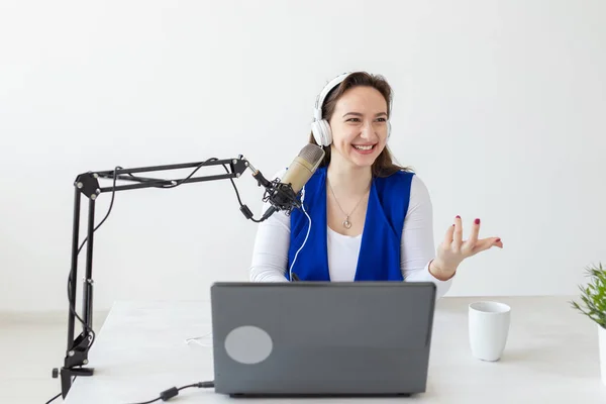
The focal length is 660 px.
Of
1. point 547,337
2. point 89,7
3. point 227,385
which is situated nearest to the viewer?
point 227,385

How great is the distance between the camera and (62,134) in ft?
11.1

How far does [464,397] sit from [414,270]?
2.48 feet

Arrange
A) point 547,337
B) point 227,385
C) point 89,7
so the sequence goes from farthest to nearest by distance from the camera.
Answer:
1. point 89,7
2. point 547,337
3. point 227,385

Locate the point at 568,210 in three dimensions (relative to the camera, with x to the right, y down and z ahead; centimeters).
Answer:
(144, 5, 360)

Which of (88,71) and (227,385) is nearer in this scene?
(227,385)

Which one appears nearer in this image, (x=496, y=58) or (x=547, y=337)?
(x=547, y=337)

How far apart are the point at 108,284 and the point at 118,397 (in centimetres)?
238

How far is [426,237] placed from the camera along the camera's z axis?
2.05 m

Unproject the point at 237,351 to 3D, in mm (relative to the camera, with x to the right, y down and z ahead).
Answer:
(-117, 268, 1187)

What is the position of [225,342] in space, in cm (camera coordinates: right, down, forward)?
(-14, 25, 118)

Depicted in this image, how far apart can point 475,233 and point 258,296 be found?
56 cm

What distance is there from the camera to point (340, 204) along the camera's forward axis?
81.9 inches

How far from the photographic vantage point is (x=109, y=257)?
11.5 feet

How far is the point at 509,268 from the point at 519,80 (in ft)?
3.33

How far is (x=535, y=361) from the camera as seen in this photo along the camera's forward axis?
1421mm

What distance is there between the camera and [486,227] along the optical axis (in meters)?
3.56

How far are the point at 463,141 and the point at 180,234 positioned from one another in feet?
5.16

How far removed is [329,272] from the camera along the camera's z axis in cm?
200

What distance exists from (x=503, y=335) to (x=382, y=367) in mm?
349

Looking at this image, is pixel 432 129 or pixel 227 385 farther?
pixel 432 129

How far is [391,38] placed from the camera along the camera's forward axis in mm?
3393

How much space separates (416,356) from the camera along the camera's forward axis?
119cm
